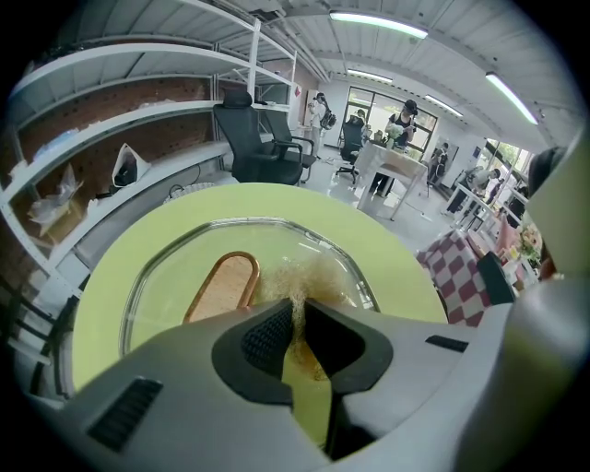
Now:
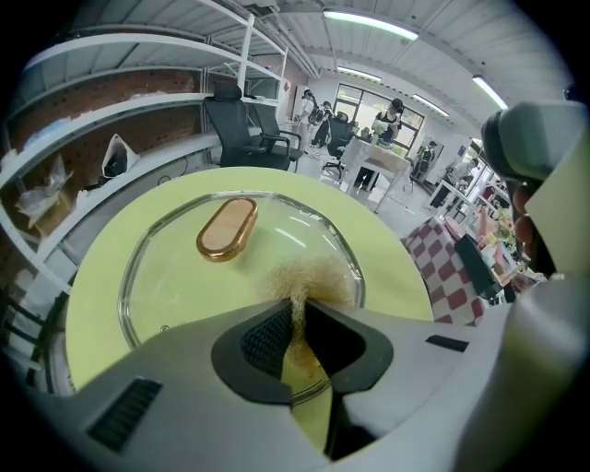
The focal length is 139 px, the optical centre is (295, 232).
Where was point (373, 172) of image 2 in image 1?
[389, 178]
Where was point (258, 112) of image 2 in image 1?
[269, 119]
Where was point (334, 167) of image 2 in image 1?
[347, 172]
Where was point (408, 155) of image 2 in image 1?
[423, 158]
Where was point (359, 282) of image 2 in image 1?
hidden
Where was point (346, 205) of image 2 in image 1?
[367, 230]
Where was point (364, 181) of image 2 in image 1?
[379, 186]
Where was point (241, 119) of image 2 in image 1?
[252, 126]
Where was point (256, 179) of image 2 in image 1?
[265, 199]
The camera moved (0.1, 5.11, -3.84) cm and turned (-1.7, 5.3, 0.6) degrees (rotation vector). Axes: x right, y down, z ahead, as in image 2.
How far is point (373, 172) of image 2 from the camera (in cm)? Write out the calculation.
Same point in image 1: (389, 178)
Lens distortion: too large to triangulate
Depth by eye ≈ 221.1 cm
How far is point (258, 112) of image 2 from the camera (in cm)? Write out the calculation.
Same point in image 1: (269, 119)
Lens distortion: too large to triangulate
Depth by eye ≈ 129.2 cm
